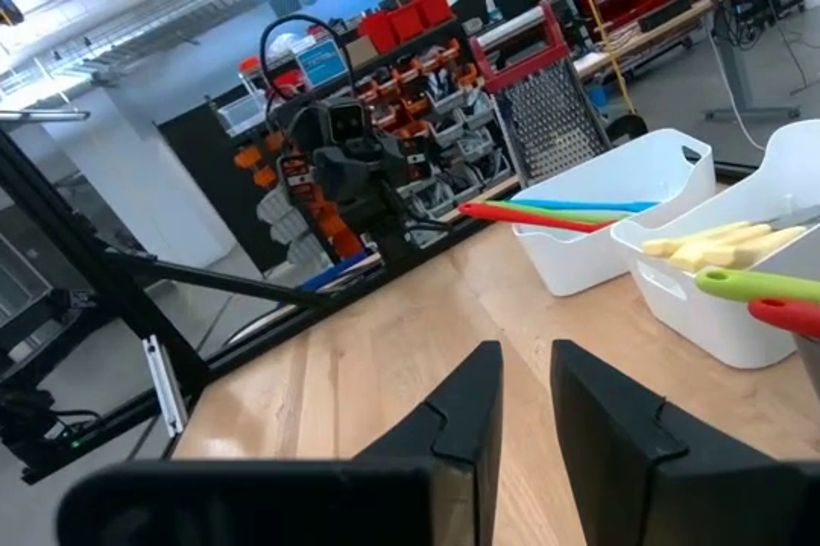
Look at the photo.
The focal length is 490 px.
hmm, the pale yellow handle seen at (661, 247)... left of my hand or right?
Right.
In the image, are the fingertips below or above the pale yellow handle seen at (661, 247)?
Below.
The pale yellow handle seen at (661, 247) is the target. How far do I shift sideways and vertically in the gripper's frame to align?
106 millimetres right, 36 millimetres down.
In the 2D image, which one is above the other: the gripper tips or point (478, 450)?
The gripper tips.
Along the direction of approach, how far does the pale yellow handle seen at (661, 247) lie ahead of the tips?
~200 millimetres.
